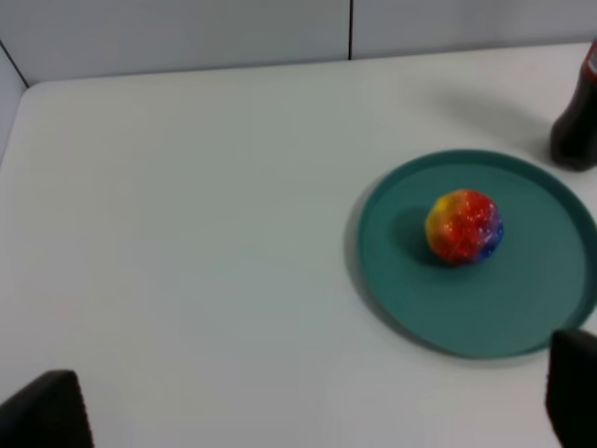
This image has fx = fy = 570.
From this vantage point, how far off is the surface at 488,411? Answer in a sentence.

It's roughly 475 millimetres from the lens.

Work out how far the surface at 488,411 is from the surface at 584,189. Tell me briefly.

Roughly 266 millimetres in a straight line.

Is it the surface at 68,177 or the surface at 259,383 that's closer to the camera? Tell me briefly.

The surface at 259,383, by the look of it.

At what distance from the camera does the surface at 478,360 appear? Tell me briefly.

Depth: 499 millimetres.

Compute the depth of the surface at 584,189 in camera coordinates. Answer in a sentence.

The camera is 597 millimetres from the surface at 584,189.

